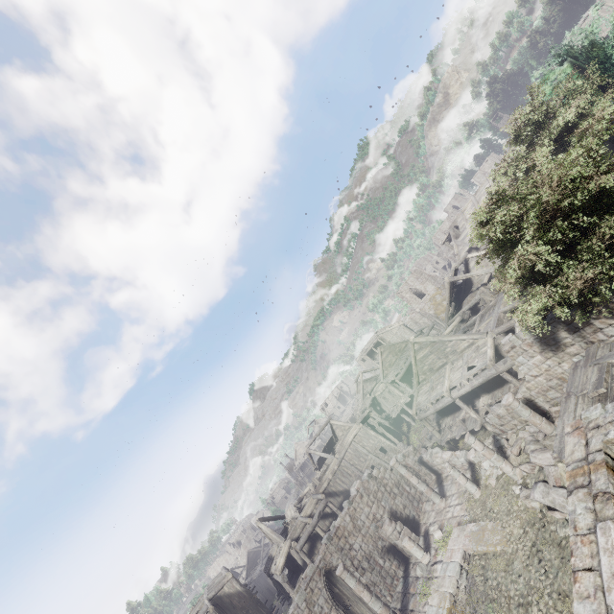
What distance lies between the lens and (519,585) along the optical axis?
37.9 feet

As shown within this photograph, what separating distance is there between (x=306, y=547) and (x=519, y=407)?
2568cm

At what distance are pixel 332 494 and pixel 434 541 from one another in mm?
15272

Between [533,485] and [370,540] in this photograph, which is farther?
[370,540]

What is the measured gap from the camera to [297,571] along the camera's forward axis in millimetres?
30750

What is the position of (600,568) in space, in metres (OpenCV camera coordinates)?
(3.11, 2.77, 3.25)

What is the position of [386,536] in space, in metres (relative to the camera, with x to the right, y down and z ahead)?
(5.08, 14.73, 19.69)

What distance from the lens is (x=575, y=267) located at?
11.5 m

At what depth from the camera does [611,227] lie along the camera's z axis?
34.7 feet

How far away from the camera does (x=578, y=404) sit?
9398 millimetres

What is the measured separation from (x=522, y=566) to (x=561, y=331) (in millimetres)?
9369

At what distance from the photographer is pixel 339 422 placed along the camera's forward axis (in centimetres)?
3931

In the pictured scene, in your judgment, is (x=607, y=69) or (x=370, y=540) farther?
(x=607, y=69)

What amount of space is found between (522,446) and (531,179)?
12484 mm

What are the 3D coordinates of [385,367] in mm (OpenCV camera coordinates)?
(10840, 8446, 42562)

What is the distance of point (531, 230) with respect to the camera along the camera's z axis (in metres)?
11.1

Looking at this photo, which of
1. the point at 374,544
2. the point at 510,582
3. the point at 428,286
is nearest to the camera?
the point at 510,582

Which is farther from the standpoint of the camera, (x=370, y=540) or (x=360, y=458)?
(x=360, y=458)

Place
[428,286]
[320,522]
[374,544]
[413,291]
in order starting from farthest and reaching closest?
1. [413,291]
2. [428,286]
3. [320,522]
4. [374,544]

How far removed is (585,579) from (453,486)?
66.7 ft

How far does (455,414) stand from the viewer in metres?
24.3

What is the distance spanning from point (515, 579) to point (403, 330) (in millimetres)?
55494

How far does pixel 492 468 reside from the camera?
17031mm
